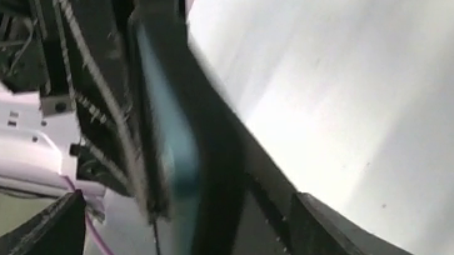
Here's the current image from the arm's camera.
**Estimate the distance between the fingertips and the black phone @ x=195, y=136. Reply in plain English.**
Something like 4.0 centimetres.

